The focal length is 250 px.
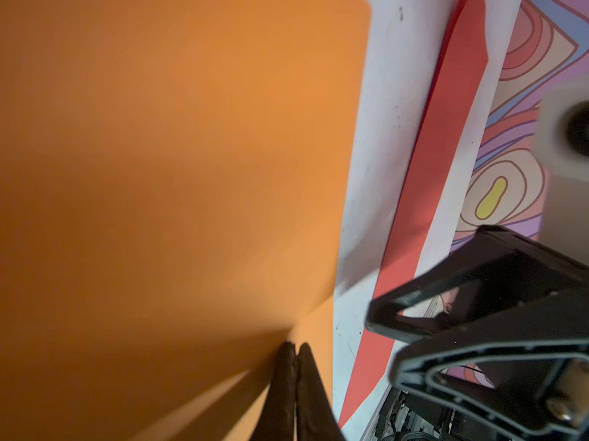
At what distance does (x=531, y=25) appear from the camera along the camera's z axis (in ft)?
1.475

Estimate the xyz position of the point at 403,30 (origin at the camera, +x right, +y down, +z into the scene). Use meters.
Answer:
(0.040, -0.065, 0.090)

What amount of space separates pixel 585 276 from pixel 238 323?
150 millimetres

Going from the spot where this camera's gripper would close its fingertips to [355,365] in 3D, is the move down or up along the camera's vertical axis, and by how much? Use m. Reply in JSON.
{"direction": "down", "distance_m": 0.049}

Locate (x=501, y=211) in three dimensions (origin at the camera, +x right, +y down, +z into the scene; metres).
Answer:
(0.447, -0.018, 0.535)

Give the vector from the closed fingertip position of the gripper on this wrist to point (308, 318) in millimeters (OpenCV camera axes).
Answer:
(7, -10, 11)

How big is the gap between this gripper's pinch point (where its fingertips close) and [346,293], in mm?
48

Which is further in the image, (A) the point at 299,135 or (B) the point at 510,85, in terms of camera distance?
(B) the point at 510,85

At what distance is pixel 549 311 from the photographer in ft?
0.321

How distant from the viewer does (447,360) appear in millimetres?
106

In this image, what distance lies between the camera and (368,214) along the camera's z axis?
4.83 inches

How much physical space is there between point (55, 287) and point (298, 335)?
82mm

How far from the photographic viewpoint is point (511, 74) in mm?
480

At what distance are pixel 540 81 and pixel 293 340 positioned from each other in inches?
25.51

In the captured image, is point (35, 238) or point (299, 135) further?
point (299, 135)

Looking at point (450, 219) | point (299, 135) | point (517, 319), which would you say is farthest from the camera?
point (450, 219)

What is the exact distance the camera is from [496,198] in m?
0.536

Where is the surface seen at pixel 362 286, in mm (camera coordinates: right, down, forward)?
(41, 37, 148)

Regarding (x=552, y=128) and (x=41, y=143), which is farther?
(x=552, y=128)

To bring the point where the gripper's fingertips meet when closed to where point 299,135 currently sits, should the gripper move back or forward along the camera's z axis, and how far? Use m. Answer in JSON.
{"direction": "back", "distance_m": 0.032}

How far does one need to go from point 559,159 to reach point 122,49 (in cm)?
16.0

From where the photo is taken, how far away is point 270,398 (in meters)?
0.068

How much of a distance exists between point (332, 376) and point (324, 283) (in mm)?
73

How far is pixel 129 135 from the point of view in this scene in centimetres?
4.1

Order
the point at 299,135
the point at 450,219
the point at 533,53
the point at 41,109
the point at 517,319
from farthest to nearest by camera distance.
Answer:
the point at 533,53 → the point at 450,219 → the point at 517,319 → the point at 299,135 → the point at 41,109

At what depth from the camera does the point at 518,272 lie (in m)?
0.131

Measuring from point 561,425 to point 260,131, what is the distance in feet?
0.553
